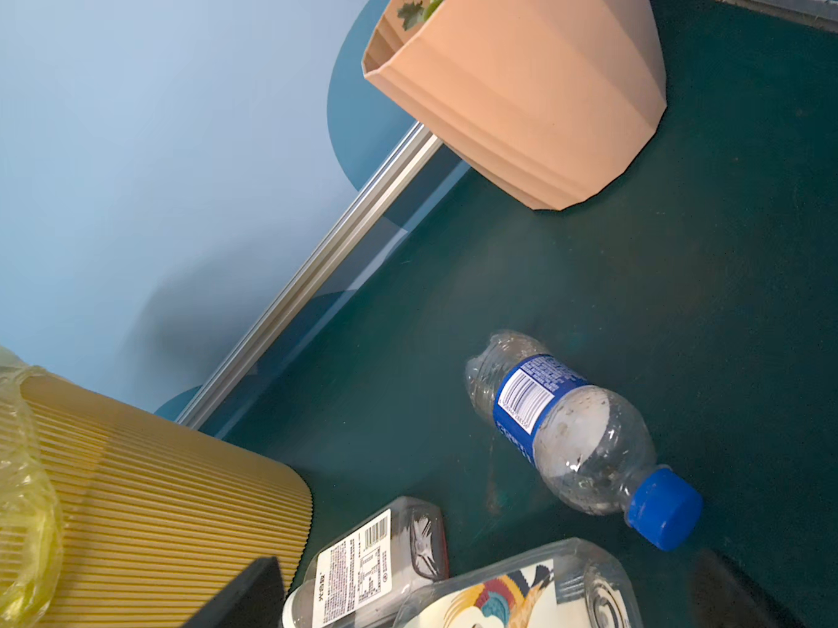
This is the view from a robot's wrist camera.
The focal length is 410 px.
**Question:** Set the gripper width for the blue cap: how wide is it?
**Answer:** 1.2 inches.

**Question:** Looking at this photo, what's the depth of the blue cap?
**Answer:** 7.1 inches.

